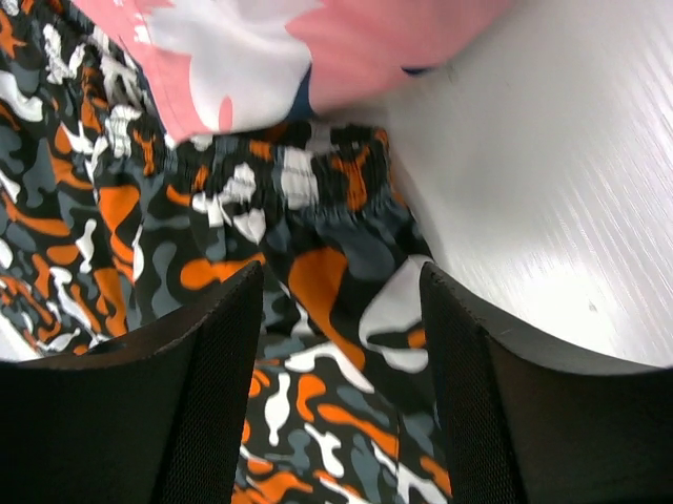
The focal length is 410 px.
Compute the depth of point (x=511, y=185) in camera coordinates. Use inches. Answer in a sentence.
Relative to the camera, point (x=511, y=185) sits at a depth of 6.4 in.

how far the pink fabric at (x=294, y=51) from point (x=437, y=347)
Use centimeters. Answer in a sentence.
Measured in 3D, the distance from the pink fabric at (x=294, y=51) to point (x=437, y=347) is 11.3 cm.

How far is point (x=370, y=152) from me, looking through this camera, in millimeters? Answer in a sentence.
Looking through the camera, point (x=370, y=152) is about 161 mm away.

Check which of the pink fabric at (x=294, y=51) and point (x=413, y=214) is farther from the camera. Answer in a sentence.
Out of the pink fabric at (x=294, y=51) and point (x=413, y=214), the one further from the camera is point (x=413, y=214).

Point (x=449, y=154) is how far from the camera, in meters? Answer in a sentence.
Seen from the camera, point (x=449, y=154) lies at a depth of 0.170 m.

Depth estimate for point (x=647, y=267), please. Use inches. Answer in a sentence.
In camera coordinates, point (x=647, y=267) has a depth of 5.8 in.

